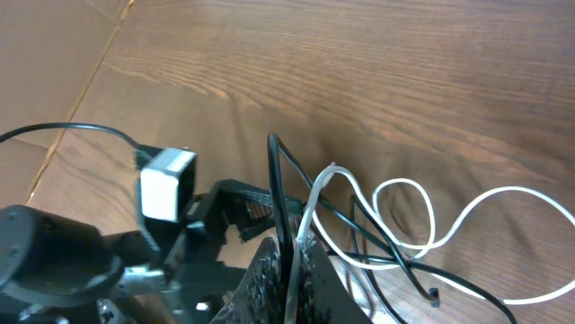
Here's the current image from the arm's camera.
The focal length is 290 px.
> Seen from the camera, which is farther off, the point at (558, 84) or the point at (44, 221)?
point at (558, 84)
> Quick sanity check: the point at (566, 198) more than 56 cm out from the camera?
no
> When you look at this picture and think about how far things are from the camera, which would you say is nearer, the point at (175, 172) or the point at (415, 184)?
point at (175, 172)
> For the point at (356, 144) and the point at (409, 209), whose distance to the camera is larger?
point at (356, 144)
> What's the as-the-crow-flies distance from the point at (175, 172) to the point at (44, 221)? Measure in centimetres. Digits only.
9.6
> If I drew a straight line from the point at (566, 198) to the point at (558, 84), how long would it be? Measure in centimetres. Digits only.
12.0
